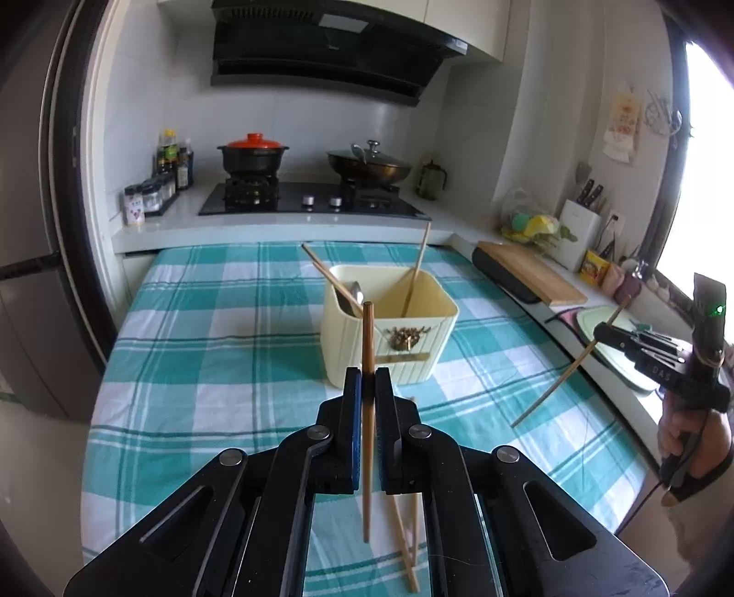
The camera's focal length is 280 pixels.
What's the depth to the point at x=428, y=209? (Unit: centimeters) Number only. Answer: 108.3
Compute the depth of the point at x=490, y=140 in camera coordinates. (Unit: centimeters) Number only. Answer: 90.9
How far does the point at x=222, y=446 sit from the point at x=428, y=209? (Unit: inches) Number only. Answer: 42.1
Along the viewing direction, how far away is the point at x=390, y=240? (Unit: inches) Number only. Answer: 32.1
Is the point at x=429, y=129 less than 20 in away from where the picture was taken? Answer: no
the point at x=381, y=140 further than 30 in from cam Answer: yes
